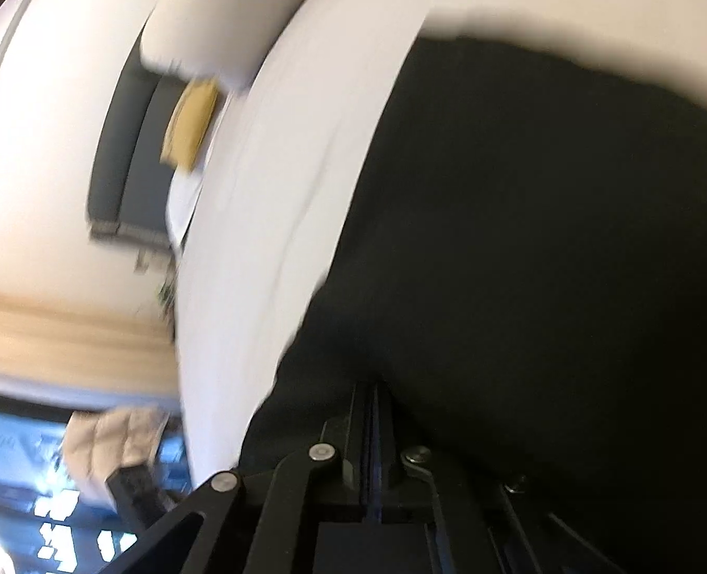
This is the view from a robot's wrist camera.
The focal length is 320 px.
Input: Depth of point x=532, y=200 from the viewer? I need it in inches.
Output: The depth is 3.3 in.
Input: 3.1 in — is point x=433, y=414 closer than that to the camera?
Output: nope
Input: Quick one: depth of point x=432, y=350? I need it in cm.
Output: Around 10.5 cm.
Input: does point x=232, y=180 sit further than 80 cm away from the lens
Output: nope
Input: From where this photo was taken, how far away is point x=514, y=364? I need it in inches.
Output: Roughly 3.2 in.
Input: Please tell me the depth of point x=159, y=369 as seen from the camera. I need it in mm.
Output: That's 1712 mm.
